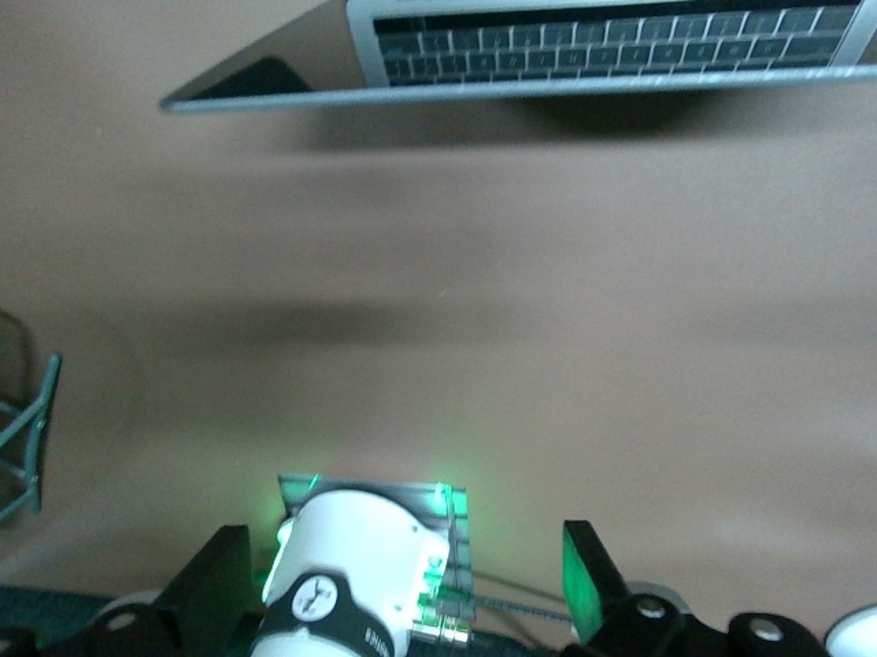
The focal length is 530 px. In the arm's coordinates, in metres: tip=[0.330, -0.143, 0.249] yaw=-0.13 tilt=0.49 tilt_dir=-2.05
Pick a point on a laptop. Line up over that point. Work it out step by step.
Laptop: at (354, 51)
Where the gripper would land: (488, 237)
Error right in the image ≈ -0.087 m
Error up in the image ≈ 0.121 m
Image right, in the arm's axes = (cos(yaw), sin(yaw)) = (cos(-0.13), sin(-0.13)) = (0.992, -0.130)
Image up, in the arm's axes = (-sin(yaw), cos(yaw)) = (0.130, 0.992)
Move = error right × image right + error up × image up = -0.087 × (0.992, -0.130) + 0.121 × (0.130, 0.992) = (-0.071, 0.131) m
Target = tip + move = (0.330, -0.143) + (-0.071, 0.131) = (0.259, -0.012) m
Length of the move = √((-0.071)² + 0.131²) = 0.149 m
Already lined up (within 0.02 m)? 0.149 ≥ 0.02, so no
